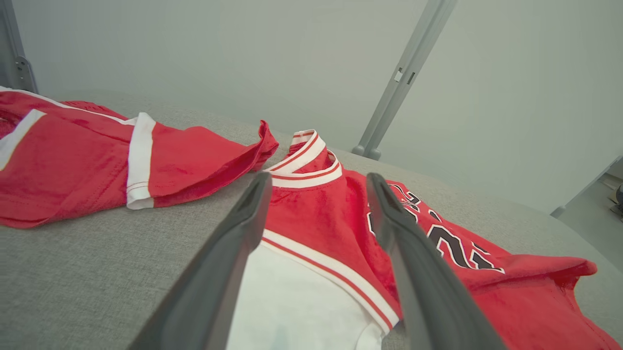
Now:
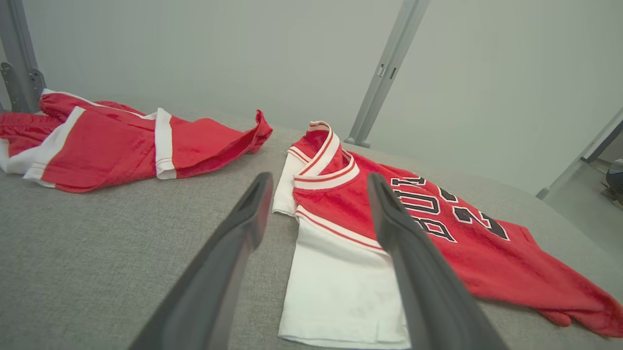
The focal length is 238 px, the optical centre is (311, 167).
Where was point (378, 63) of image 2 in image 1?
[396, 67]
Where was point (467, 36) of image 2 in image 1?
[496, 42]
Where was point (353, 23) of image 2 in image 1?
[372, 22]
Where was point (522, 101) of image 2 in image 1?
[547, 115]
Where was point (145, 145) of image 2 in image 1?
[114, 164]
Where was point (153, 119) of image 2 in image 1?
[132, 126]
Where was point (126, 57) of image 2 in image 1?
[118, 49]
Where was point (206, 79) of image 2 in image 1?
[205, 77]
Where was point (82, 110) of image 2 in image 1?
[41, 114]
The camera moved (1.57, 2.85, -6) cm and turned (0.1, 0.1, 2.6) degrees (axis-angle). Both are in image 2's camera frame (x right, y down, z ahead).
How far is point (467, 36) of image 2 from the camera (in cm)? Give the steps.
Match in image 1: (496, 42)
Lens distortion: too large to triangulate
Depth ≈ 61.4 cm
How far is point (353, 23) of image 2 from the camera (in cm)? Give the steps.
Match in image 1: (372, 22)
Lens distortion: small
Corrected for the turn = (372, 22) rotated by (-0.1, -0.1, -2.6) degrees = (365, 20)
Parallax in x = 365 - 353 = 12 px
Pixels from centre = 365 - 311 = 54 px
Depth = (focal length * move right - pixels from centre * move ahead) / parallax = (238 * 1.57 - 54 * (-6)) / 12 = (373.66 - (-324)) / 12 = 697.66 / 12 = 58.1 cm
